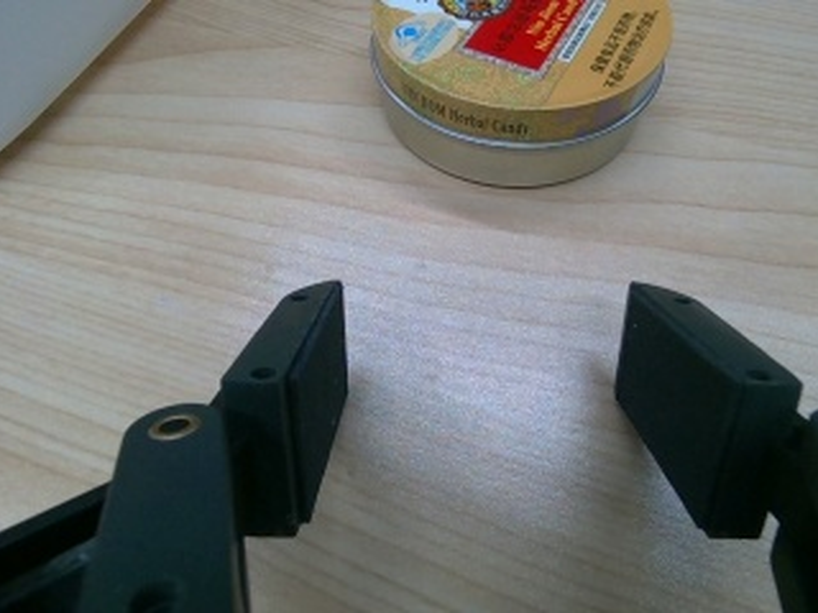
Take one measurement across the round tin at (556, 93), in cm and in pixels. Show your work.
Physical size ≈ 6.0 cm
Edge pixels: (384, 93), (653, 93)
Size in pixels = 653 - 384 = 269 px
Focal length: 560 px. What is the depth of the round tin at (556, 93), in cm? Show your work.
Depth = focal length * physical size / size in pixels = 560 * 6.0 / 269 = 12.5 cm
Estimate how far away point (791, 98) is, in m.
0.148
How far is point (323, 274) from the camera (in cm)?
12.2
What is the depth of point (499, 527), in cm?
9.6
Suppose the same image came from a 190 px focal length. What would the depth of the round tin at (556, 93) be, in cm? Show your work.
Depth = focal length * physical size / size in pixels = 190 * 6.0 / 269 = 4.2 cm
